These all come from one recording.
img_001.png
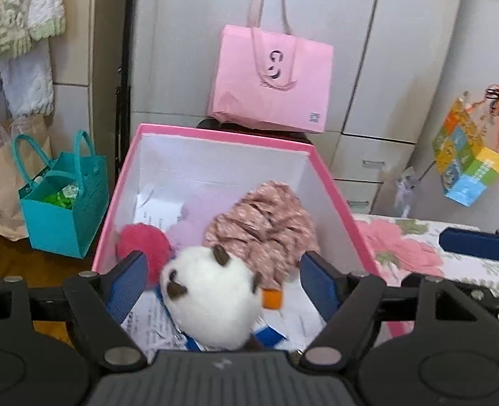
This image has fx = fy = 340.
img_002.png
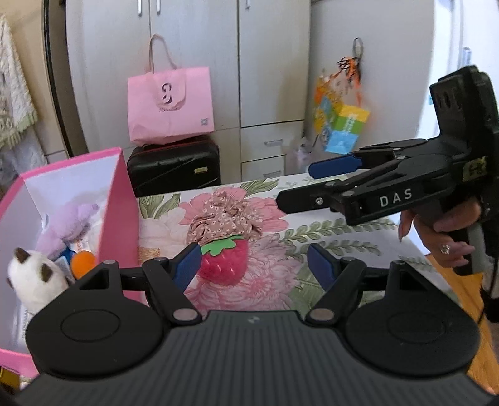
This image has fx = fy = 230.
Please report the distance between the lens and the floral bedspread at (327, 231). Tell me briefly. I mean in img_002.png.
318mm, roughly.

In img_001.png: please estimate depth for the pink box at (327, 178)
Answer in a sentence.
It's 350mm away.

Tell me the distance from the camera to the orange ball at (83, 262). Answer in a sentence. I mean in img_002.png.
The depth is 211mm.

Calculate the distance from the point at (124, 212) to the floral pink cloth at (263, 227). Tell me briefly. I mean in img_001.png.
Best guess: 126mm.

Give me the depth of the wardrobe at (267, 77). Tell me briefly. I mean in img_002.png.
About 932mm.

